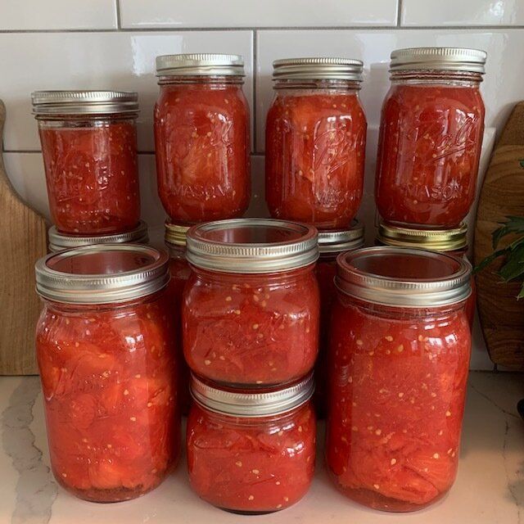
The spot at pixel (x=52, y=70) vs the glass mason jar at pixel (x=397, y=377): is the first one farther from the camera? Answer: Yes.
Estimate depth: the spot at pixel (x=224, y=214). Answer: About 63.7 cm.
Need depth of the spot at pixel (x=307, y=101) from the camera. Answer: About 61.7 cm.
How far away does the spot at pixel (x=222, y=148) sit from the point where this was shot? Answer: About 62.0 cm.
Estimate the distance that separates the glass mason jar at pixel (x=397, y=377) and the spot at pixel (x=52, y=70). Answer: About 38.0 cm.
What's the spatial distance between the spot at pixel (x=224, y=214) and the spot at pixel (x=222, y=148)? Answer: About 5.0 cm.
